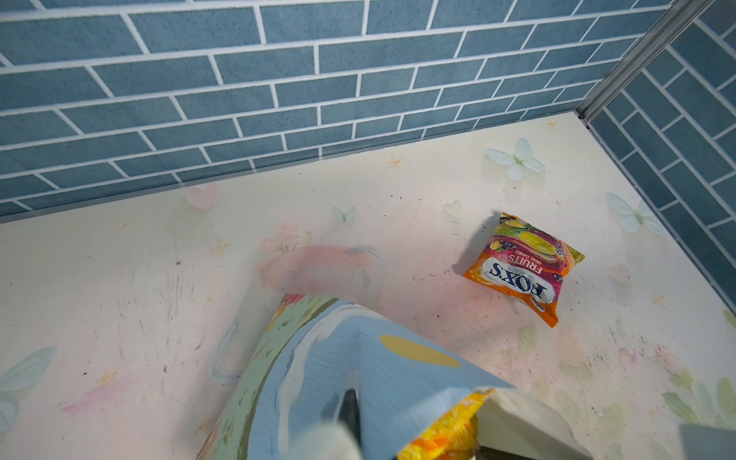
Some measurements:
From where this photo was taken, how far away is the surface at (x=129, y=344)?
[a] 0.34 m
[b] 0.49 m
Answer: a
How far into the scene is the surface at (x=353, y=53), counting from the camera?
[a] 0.52 m
[b] 0.35 m
Answer: b
ok so the surface at (x=480, y=136) and the surface at (x=63, y=386), which one is further away from the camera in this shot
[a] the surface at (x=63, y=386)
[b] the surface at (x=480, y=136)
Answer: b
